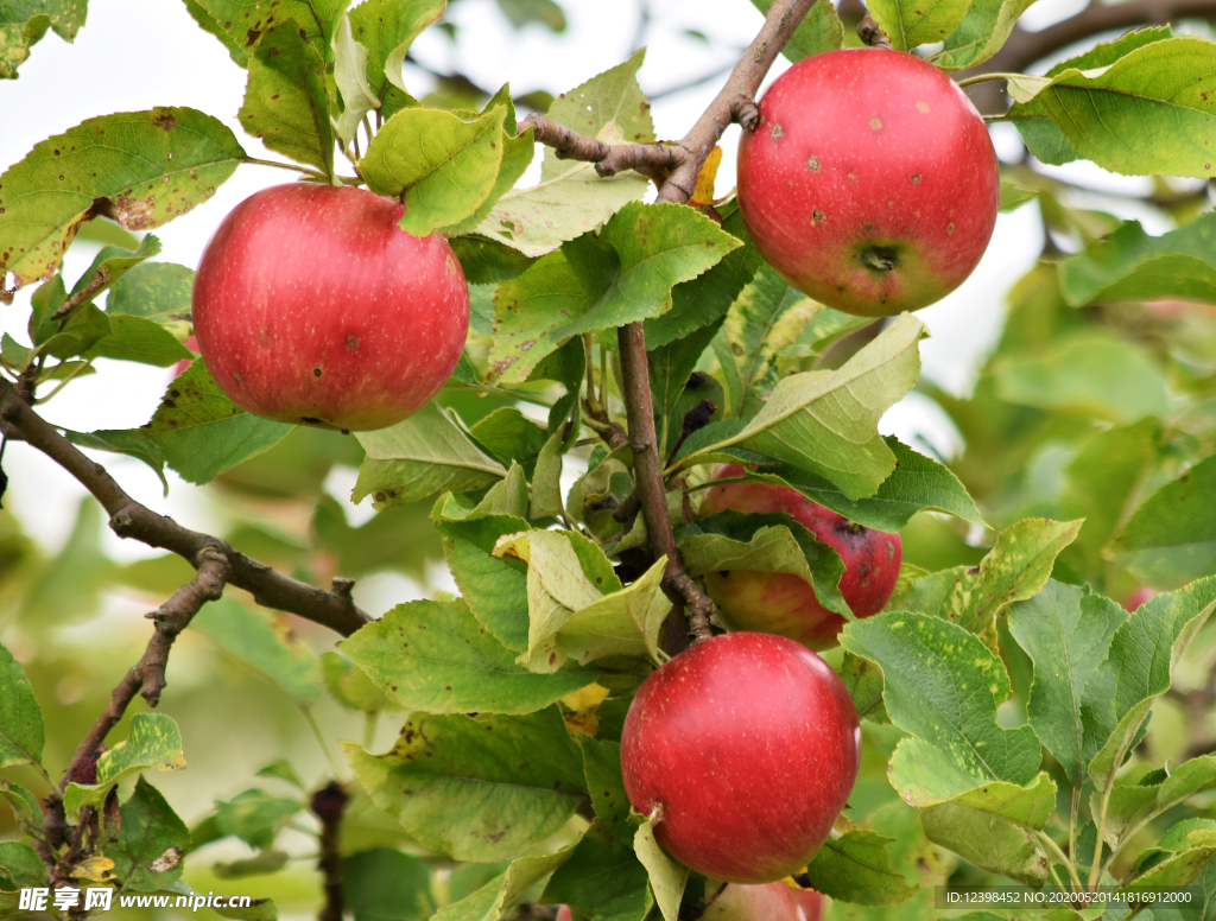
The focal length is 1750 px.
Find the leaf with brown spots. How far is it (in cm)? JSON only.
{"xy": [476, 781], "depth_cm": 52.4}
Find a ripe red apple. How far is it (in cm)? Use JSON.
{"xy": [328, 309], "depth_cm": 45.1}
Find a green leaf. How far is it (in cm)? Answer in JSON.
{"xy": [451, 662], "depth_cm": 49.3}
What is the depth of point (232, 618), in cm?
69.3
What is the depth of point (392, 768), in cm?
51.4
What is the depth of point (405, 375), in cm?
46.3
